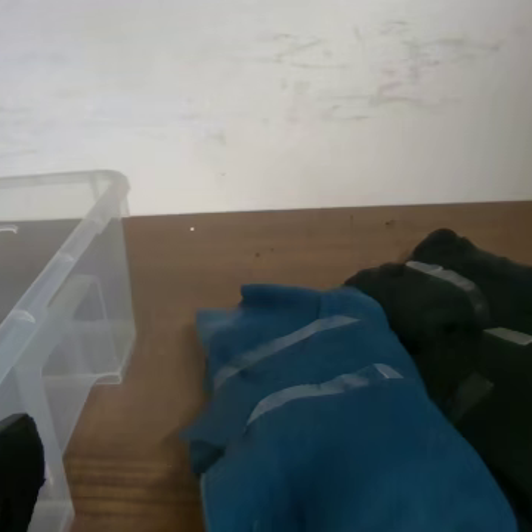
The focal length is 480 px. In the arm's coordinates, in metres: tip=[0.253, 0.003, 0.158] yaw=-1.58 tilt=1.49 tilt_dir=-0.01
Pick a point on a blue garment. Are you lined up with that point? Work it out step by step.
Blue garment: at (330, 452)
Spot straight below the gripper: below the picture
Error right in the picture ≈ 0.020 m
Error up in the picture ≈ 0.070 m
Picture right, in the arm's axes = (cos(yaw), sin(yaw)) = (cos(-1.58), sin(-1.58)) = (-0.009, -1.000)
Picture up, in the arm's axes = (-sin(yaw), cos(yaw)) = (1.000, -0.009)
Move = error right * picture right + error up * picture up = 0.020 * (-0.009, -1.000) + 0.070 * (1.000, -0.009) = (0.070, -0.021) m
Target = tip + move = (0.253, 0.003) + (0.070, -0.021) = (0.323, -0.018) m
Length of the move = sqrt(0.070^2 + (-0.021)^2) = 0.073 m
Lined up (within 0.02 m)? 0.073 >= 0.02, so no
